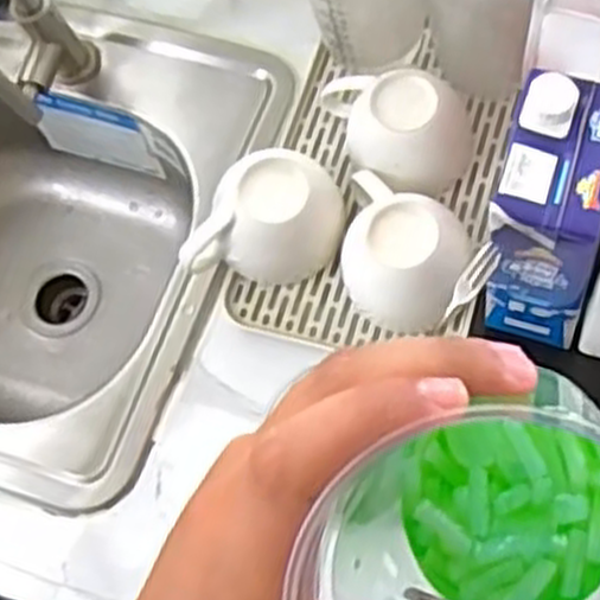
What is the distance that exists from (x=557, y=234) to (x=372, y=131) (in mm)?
219

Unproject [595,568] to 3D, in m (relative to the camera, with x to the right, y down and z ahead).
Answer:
(0.090, 0.081, 0.291)

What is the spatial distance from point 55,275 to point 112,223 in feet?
0.220

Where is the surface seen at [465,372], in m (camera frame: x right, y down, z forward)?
(0.043, 0.019, 0.249)

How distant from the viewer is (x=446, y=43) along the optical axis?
2.118ft

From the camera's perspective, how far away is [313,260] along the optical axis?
2.173 feet

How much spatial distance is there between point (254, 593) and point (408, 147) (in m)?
0.458

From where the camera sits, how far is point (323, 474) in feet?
0.709

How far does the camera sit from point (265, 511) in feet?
0.728

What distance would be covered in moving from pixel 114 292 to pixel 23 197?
122mm

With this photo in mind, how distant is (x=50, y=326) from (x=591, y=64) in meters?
0.527

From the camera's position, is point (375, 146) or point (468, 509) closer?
point (468, 509)

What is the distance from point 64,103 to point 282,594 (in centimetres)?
64.8

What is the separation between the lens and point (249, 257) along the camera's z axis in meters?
0.671

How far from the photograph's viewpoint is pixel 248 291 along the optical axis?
686 millimetres

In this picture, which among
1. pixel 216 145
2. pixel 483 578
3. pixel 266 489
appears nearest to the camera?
pixel 266 489

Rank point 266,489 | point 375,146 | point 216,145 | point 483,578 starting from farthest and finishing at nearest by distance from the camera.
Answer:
point 216,145 → point 375,146 → point 483,578 → point 266,489

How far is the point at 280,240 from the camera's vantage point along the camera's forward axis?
2.126 ft

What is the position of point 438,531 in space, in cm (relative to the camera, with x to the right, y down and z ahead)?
(4.3, 7.1, 30.2)

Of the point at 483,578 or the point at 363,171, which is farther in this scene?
the point at 363,171

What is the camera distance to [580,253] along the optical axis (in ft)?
1.602

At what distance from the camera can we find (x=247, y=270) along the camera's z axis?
0.680 meters

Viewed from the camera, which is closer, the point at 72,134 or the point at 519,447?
the point at 519,447
